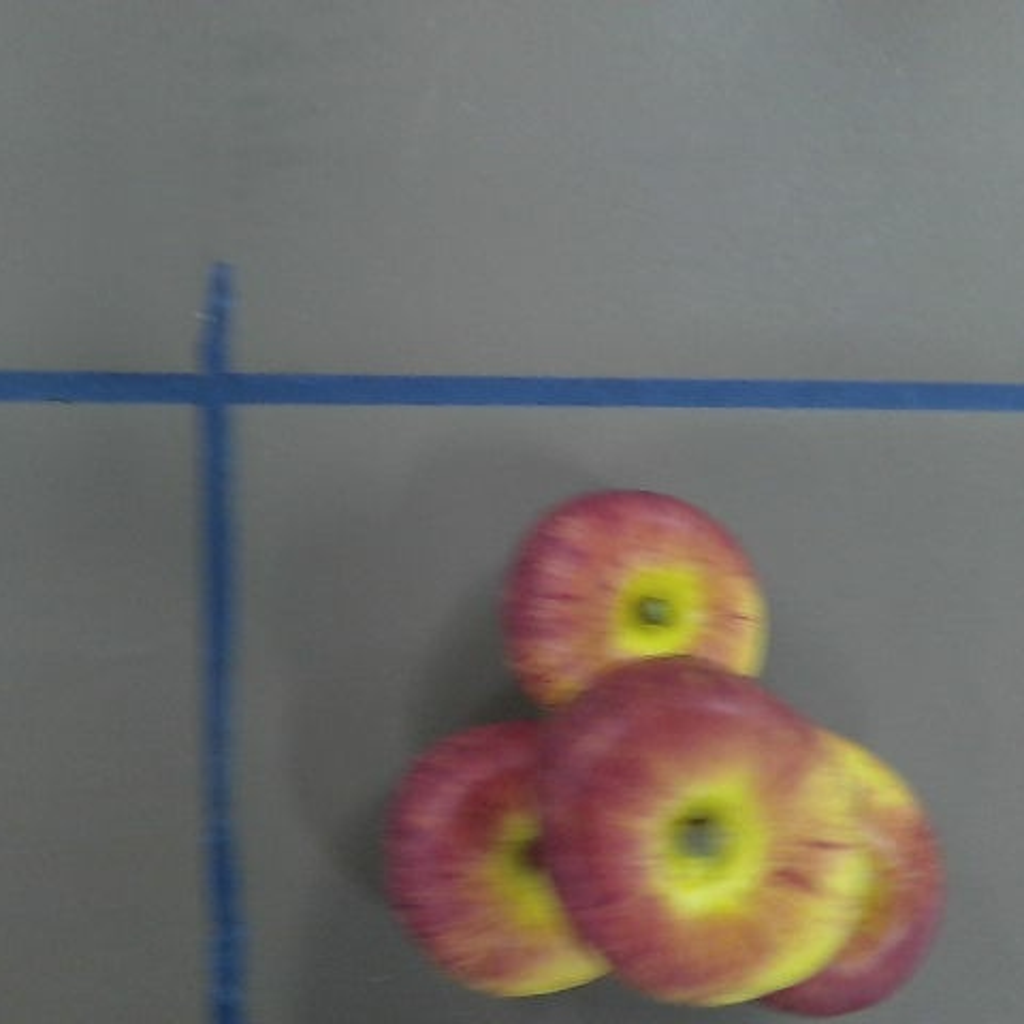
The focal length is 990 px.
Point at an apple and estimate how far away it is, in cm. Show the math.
Location: (624, 574)
Endpoints: (505, 610), (753, 571)
Apparent span = sqrt((753 - 505)**2 + (610 - 571)**2) = 251 px
Real span ~ 8.0 cm
Depth = focal length * real span / apparent span = 990 * 8.0 / 251 = 31.6 cm
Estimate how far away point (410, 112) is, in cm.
35.7
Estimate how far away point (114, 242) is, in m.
0.343
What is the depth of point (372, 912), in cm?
32.5
